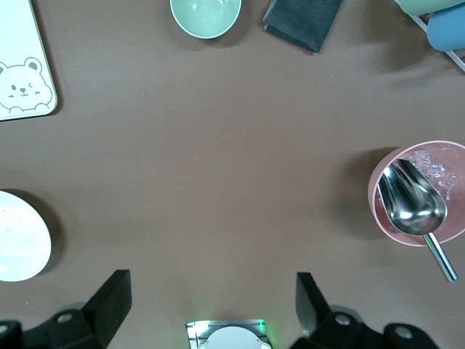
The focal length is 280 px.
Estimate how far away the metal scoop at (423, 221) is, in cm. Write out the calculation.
Physical size: about 8.5 cm
Edge pixels: (410, 234), (444, 202)
Apparent size = sqrt((444 - 410)^2 + (234 - 202)^2) = 47 px
Distance from the camera = focal length * physical size / apparent size = 280 * 8.5 / 47 = 50.6 cm
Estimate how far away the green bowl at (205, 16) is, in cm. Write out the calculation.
Physical size: about 11.0 cm
Edge pixels: (174, 19), (236, 19)
Apparent size = 236 - 174 = 62 px
Distance from the camera = focal length * physical size / apparent size = 280 * 11.0 / 62 = 49.7 cm
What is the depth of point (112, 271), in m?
0.673
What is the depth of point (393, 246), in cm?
62.8
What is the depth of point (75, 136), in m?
0.593
